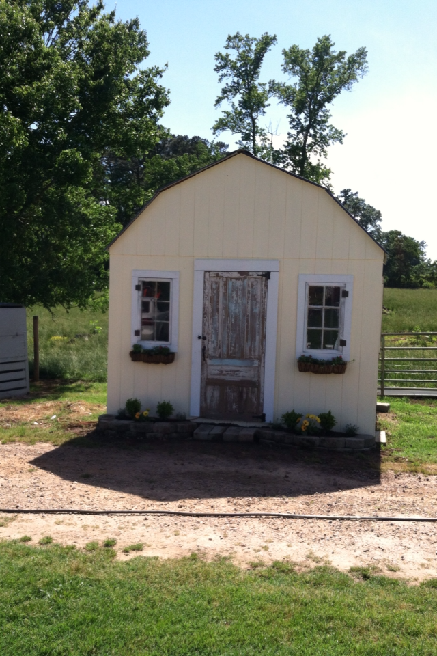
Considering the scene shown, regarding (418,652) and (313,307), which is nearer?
(418,652)

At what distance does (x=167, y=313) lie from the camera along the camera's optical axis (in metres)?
9.23

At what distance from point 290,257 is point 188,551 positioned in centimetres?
487

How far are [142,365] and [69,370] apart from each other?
22.0 ft

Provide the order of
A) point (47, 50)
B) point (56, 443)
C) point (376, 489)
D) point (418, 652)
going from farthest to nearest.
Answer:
point (47, 50) → point (56, 443) → point (376, 489) → point (418, 652)

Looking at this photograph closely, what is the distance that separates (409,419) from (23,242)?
889 centimetres

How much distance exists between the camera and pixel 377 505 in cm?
615

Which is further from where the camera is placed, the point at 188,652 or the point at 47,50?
the point at 47,50

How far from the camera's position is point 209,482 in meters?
6.93

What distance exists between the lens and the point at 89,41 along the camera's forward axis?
617 inches

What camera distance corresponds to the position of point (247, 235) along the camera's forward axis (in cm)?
890

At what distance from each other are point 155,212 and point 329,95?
2216 centimetres

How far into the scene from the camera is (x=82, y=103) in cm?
1474

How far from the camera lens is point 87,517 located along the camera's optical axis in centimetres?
569

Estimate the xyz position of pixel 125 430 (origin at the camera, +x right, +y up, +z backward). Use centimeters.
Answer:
(-131, -146, -903)

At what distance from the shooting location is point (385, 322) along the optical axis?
30.8m

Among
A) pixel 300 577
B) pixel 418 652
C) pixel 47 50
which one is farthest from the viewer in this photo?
pixel 47 50

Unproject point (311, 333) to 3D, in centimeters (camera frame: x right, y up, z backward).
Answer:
(127, -8, -877)

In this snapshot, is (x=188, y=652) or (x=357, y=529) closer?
(x=188, y=652)

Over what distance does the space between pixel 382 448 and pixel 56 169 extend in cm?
878

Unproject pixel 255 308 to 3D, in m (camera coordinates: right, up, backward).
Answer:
(0.52, 0.27, -8.96)

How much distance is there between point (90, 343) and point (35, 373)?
21.9ft

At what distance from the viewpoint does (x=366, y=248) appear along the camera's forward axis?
8.47m
